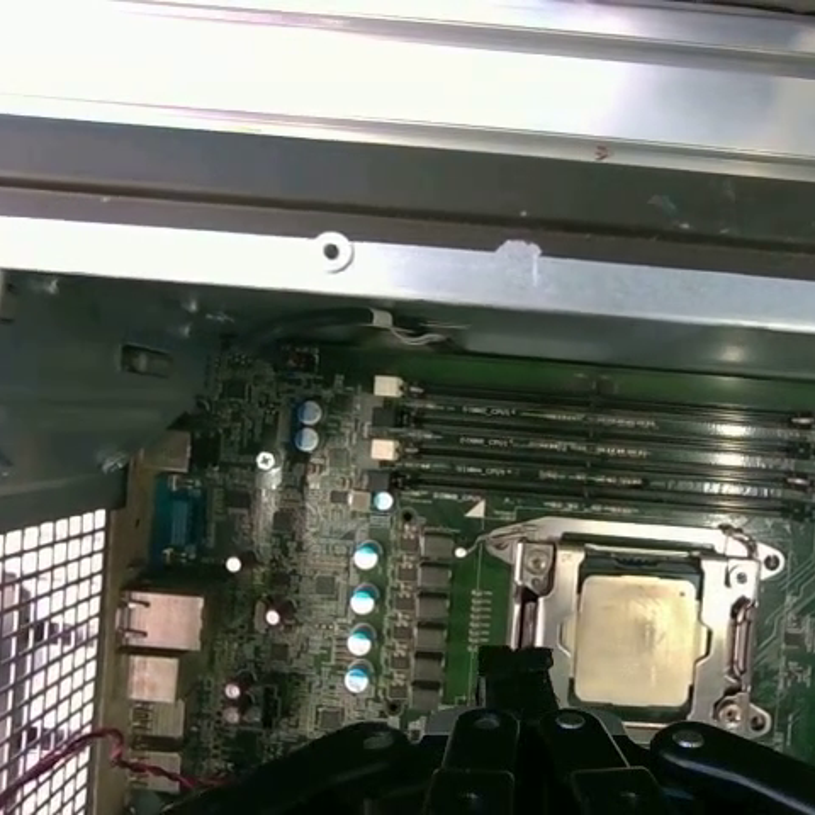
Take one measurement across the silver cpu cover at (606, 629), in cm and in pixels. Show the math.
Actual size ≈ 8.1 cm
Edges: (512, 624), (753, 637)
Size in the image = √((753 - 512)² + (637 - 624)²) = 241 px
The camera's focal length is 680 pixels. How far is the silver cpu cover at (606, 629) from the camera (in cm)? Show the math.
Distance = focal length × actual size / size in the image = 680 × 8.1 / 241 = 22.9 cm
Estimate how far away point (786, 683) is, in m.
0.232
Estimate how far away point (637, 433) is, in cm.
23.0
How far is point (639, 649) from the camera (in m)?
0.223
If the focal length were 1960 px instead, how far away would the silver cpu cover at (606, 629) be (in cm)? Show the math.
Distance = focal length × actual size / size in the image = 1960 × 8.1 / 241 = 65.9 cm
